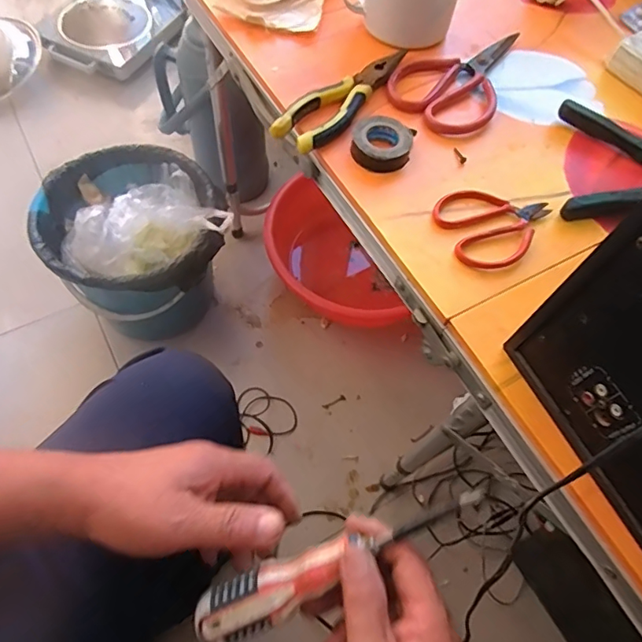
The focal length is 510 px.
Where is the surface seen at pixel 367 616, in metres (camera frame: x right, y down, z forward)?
(0.025, 0.160, 0.273)

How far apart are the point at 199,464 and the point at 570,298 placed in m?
0.25

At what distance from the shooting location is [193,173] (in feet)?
2.75

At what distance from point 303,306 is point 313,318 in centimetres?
3.2

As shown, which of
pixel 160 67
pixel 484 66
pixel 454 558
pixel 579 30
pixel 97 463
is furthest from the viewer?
pixel 160 67

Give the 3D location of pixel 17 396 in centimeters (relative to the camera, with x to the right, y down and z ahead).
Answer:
(-58.4, 14.5, 97.4)

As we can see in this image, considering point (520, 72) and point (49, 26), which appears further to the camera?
point (49, 26)

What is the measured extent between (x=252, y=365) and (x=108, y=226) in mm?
348

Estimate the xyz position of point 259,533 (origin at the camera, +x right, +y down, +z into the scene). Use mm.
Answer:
(-36, 123, 292)

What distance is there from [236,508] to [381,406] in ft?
2.07

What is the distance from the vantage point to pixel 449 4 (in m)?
0.53

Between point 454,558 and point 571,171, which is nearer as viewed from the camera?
point 571,171

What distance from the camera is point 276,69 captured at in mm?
523

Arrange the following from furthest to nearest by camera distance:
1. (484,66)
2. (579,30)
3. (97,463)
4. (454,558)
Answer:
(454,558), (579,30), (484,66), (97,463)

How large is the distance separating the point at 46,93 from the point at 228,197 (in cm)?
64.8

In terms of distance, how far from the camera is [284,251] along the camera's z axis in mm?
1028

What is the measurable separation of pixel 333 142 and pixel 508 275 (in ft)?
0.66

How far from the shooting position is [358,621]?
0.27m

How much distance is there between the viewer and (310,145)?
455 mm

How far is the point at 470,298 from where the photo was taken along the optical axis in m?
0.40

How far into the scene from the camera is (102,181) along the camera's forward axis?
0.87m

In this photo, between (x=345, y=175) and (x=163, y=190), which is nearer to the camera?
(x=345, y=175)

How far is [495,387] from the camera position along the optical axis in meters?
0.37
